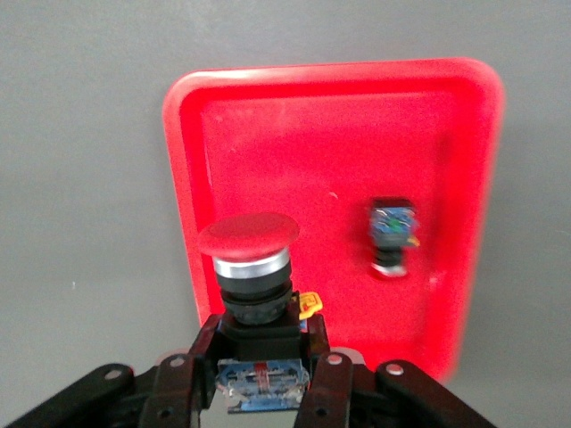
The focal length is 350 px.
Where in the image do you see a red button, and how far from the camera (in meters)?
(252,265), 0.125 meters

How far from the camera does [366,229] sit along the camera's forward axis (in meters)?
0.33

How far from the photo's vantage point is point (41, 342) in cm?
40.0

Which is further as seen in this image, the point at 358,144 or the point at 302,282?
the point at 302,282

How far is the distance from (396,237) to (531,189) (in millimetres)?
134

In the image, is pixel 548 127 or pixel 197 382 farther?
pixel 548 127

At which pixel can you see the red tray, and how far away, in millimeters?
(330, 135), 296 millimeters

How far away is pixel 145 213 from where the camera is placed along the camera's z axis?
1.090ft

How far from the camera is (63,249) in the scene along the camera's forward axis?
0.35m

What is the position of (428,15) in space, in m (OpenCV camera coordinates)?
(0.106, -0.154, 0.260)

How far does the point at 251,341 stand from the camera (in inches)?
5.06

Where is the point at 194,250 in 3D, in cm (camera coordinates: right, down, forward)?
(-8.6, 3.0, 31.9)

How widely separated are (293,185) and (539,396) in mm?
383

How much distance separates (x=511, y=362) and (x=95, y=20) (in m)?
0.53

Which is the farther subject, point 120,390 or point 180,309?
point 180,309

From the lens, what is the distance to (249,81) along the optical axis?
0.27 m

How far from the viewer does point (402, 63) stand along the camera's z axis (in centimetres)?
26.1

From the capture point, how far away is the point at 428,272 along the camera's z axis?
0.34 metres

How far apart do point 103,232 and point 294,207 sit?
0.633 ft
